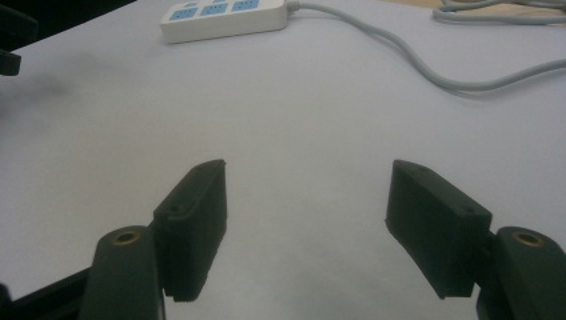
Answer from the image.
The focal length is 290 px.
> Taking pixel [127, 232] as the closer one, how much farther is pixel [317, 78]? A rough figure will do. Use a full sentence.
Measured from the camera, pixel [317, 78] sits behind pixel [127, 232] by 23 centimetres.
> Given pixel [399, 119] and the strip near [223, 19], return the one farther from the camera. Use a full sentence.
For pixel [399, 119] versus the strip near [223, 19], the deeper object is the strip near [223, 19].
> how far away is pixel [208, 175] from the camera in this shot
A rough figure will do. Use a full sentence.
From the viewpoint of this photo, pixel [208, 175] is 9 centimetres away.
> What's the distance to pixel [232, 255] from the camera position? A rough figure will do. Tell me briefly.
The photo places pixel [232, 255] at a depth of 18 centimetres.
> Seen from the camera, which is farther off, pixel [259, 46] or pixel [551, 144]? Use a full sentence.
Seen from the camera, of pixel [259, 46] and pixel [551, 144] the further one is pixel [259, 46].
